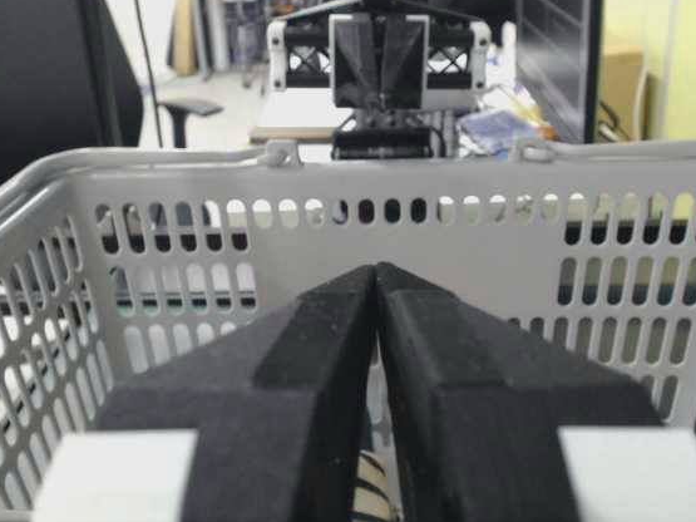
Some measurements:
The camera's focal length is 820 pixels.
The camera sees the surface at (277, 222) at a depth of 427 mm.
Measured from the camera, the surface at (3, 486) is 320 mm away.
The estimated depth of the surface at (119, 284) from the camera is 434 mm.
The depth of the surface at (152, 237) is 436 mm.
